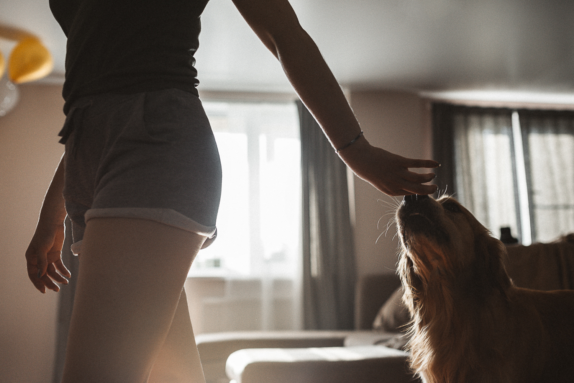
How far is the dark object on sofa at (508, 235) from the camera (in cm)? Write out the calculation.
Endpoints: (499, 239), (517, 239)
Real span ~ 9.3 cm
Apparent span = 517 - 499 = 18 px
Focal length ~ 460 px
Distance = focal length * real span / apparent span = 460 * 9.3 / 18 = 237.7 cm
